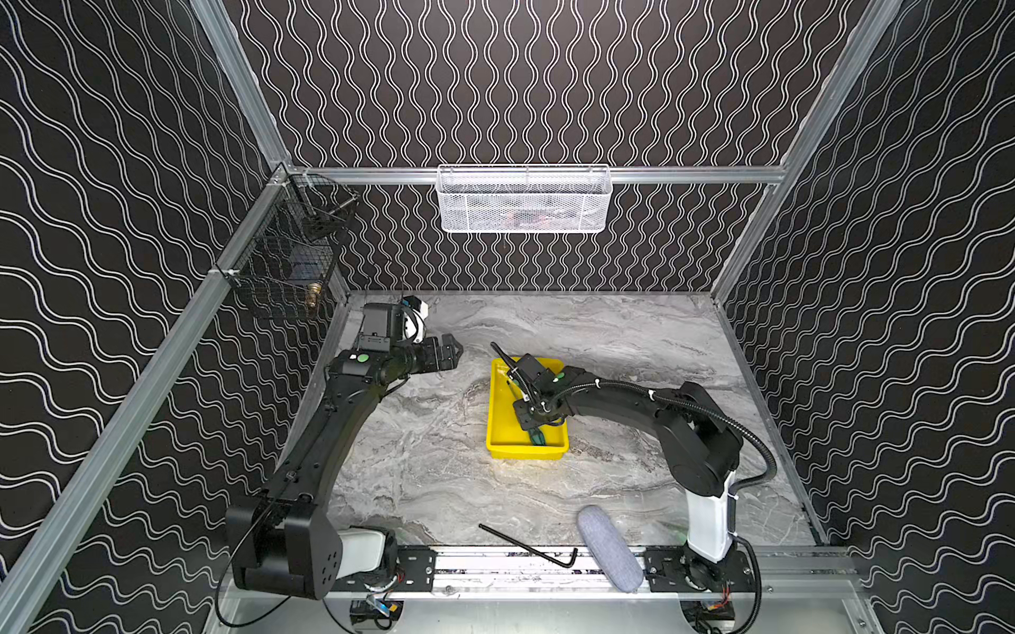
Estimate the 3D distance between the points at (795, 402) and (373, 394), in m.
0.944
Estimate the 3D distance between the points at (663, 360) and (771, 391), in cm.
27.6
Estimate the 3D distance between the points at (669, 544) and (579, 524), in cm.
18.2
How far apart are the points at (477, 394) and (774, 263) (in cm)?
83.2
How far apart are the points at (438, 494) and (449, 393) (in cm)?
24.8
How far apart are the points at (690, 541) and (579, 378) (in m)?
0.324
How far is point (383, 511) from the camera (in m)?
0.831
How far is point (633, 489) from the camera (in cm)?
86.7
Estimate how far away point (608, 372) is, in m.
1.053
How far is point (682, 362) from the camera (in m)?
1.067
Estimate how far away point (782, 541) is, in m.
0.793
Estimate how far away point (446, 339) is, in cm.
73.6
